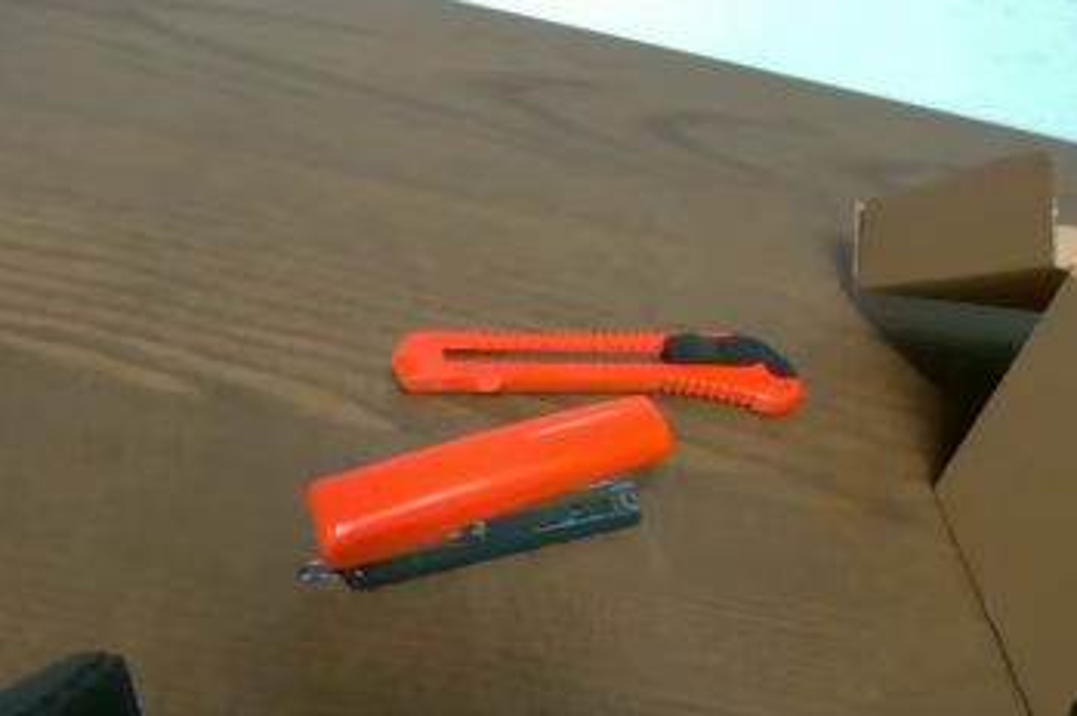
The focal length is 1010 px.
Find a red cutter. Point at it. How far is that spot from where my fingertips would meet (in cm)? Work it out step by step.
Where the fingertips would meet: pixel (587, 715), depth ≈ 9.5 cm
Red cutter: pixel (717, 368), depth ≈ 36.1 cm
Forward = object depth - fingertip depth = 36.1 - 9.5 = 26.6 cm
Right of the fingertips ≈ 4.4 cm
Down from the fingertips ≈ -3.1 cm
Distance = √(forward² + right² + down²) = √(26.6² + 4.4² + (-3.1)²) = 27.1 cm
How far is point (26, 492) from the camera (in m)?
0.273
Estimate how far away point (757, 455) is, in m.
0.349
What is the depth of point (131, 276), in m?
0.347
